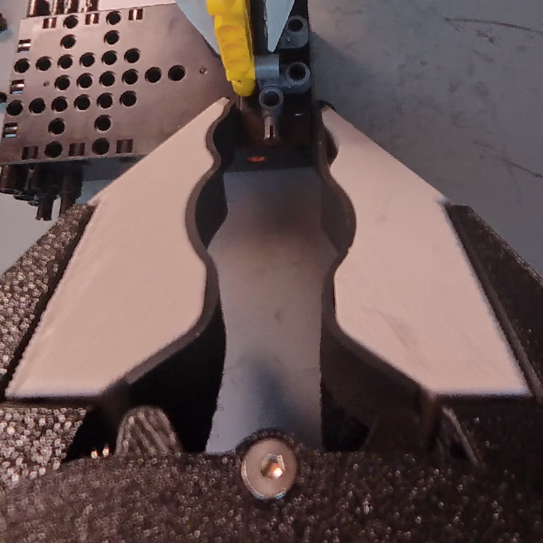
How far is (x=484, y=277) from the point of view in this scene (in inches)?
3.24

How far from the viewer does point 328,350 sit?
0.082 metres

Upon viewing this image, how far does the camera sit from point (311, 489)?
0.057m

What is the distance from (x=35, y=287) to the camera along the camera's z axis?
0.267 ft

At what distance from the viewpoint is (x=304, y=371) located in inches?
6.33

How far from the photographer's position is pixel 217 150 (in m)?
0.119

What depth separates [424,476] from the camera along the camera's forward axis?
0.188 feet

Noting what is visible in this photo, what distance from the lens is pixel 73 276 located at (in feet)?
0.272
